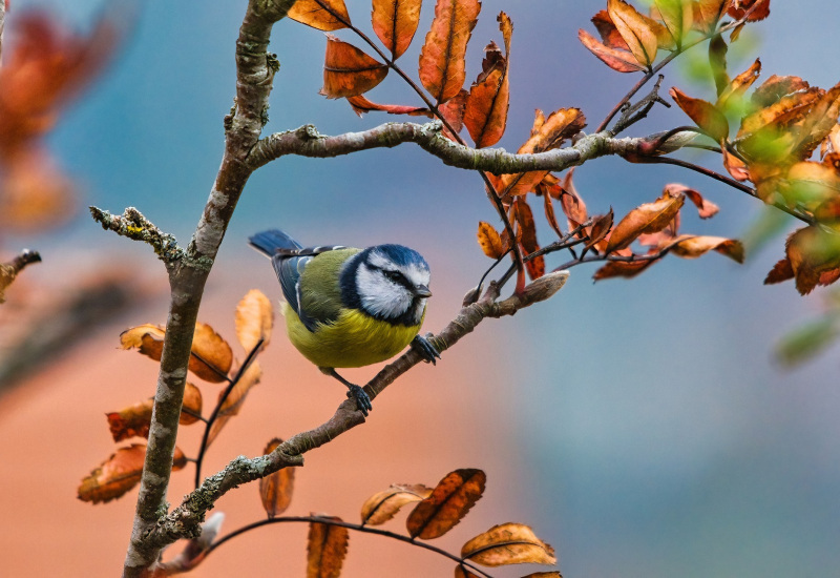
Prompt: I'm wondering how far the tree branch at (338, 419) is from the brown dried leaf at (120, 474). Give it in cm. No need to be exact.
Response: 8 centimetres

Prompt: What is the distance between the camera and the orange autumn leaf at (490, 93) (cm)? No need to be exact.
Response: 35 centimetres

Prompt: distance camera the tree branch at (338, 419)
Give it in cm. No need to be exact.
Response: 36 centimetres

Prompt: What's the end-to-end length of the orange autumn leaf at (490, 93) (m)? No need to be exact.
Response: 0.04 metres

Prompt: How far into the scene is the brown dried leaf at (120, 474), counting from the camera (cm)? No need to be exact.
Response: 38 centimetres

